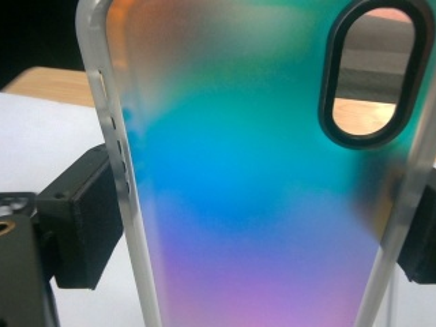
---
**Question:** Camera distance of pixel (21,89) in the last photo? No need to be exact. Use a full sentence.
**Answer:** The photo places pixel (21,89) in the last photo at a depth of 565 mm.

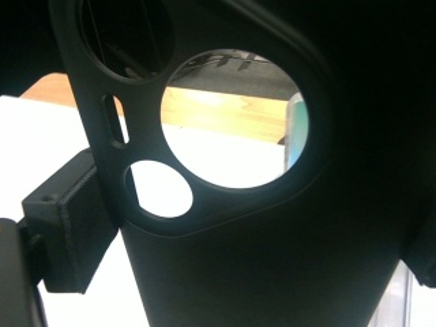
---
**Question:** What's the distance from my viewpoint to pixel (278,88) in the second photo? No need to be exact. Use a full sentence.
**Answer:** Looking through the camera, pixel (278,88) in the second photo is about 1512 mm away.

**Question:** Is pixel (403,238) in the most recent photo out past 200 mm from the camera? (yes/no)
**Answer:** no

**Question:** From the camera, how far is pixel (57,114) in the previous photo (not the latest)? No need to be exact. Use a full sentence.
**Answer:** Seen from the camera, pixel (57,114) in the previous photo (not the latest) lies at a depth of 452 mm.

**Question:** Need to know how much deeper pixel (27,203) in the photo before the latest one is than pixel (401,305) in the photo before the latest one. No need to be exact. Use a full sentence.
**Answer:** With pixel (401,305) in the photo before the latest one set to zero depth, pixel (27,203) in the photo before the latest one sits at 124 mm.

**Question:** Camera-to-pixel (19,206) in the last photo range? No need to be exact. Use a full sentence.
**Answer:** By my estimate, pixel (19,206) in the last photo is 374 mm from the camera.

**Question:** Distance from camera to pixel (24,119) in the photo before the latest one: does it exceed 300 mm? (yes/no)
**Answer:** yes

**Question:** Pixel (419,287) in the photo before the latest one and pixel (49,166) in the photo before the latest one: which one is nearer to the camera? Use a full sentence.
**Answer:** Between pixel (49,166) in the photo before the latest one and pixel (419,287) in the photo before the latest one, the nearer to the camera turns out to be pixel (419,287) in the photo before the latest one.

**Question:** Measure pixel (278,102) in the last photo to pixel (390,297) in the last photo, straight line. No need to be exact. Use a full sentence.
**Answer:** The estimated distance from pixel (390,297) in the last photo to pixel (278,102) in the last photo is 308 mm.

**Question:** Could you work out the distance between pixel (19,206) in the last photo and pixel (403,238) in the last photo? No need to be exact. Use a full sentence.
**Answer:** The vector from pixel (19,206) in the last photo to pixel (403,238) in the last photo has a length of 423 mm.

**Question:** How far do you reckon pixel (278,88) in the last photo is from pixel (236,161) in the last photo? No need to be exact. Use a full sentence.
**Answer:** Measured in 3D, the distance from pixel (278,88) in the last photo to pixel (236,161) in the last photo is 1256 mm.

